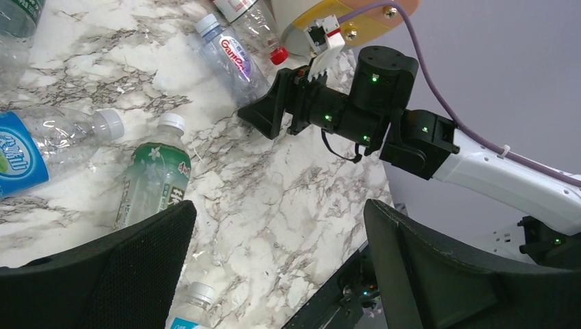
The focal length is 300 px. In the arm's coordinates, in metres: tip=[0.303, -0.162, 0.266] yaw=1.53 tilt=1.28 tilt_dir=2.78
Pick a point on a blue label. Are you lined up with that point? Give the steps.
Blue label: pixel (22, 167)
Where the gripper would land if lowered vertically: (109, 228)
Offset right in the picture ≈ -0.084 m
Offset up in the picture ≈ 0.040 m
Picture right, in the arm's axes = (cos(yaw), sin(yaw)) = (cos(1.53), sin(1.53)) = (0.041, 0.999)
Picture up, in the arm's axes = (-sin(yaw), cos(yaw)) = (-0.999, 0.041)
Move = offset right × picture right + offset up × picture up = -0.084 × (0.041, 0.999) + 0.040 × (-0.999, 0.041) = (-0.043, -0.082) m
Goal = tip + move = (0.303, -0.162) + (-0.043, -0.082) = (0.260, -0.244) m
Length of the move = √((-0.043)² + (-0.082)²) = 0.093 m
Lined up (within 0.02 m)? 0.093 ≥ 0.02, so no
